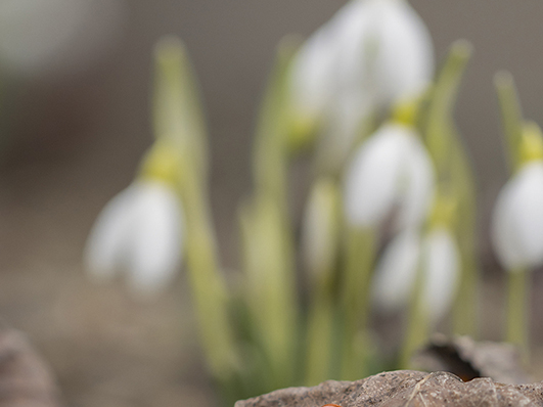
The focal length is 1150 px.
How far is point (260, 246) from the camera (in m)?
0.293
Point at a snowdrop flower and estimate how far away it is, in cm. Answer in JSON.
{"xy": [537, 211], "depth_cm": 24.3}
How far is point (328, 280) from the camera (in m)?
0.288
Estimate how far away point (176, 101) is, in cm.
28.7
